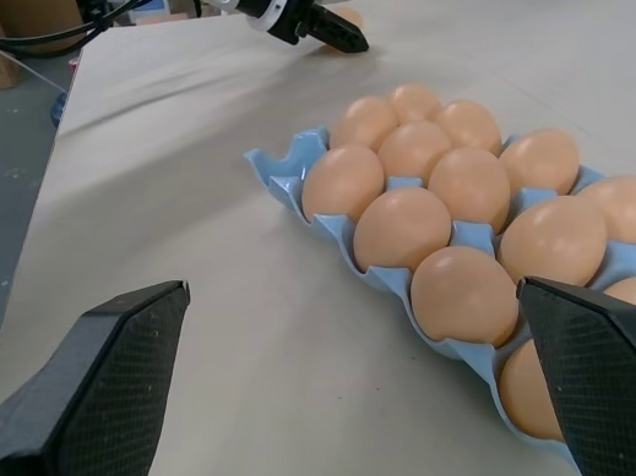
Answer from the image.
Input: What's the distance to the spot at (471, 77) from the camera position?
Output: ~47.0 cm
Input: What's the distance to the spot at (490, 228) from the camera position?
Output: ~22.7 cm
Input: What's the distance to the spot at (321, 99) from the camera position?
Output: ~44.9 cm
Input: What's the distance to the spot at (243, 437) from the camera position?
Output: ~18.9 cm
Input: What's the distance to the spot at (493, 304) from the camera position?
Output: ~17.6 cm
Input: What's the distance to the spot at (119, 149) from the camera position?
Output: ~39.7 cm
Input: At what distance from the camera does the spot at (80, 156) appear?
Output: ~39.4 cm
